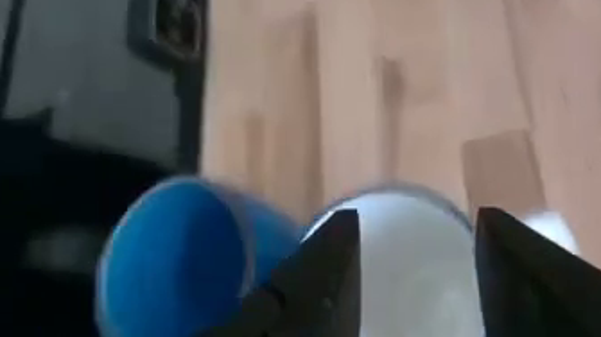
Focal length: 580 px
Q1. the depth at the surface at x=580, y=124 (meters)? Round it.
A1. about 0.29 metres

Q2. the depth at the surface at x=90, y=31 (meters)? Round it.
A2. about 1.93 metres

Q3. the depth at the surface at x=196, y=293 (meters)? Round it.
A3. about 0.30 metres

Q4. the depth at the surface at x=140, y=296 (meters)? Round it.
A4. about 0.29 metres

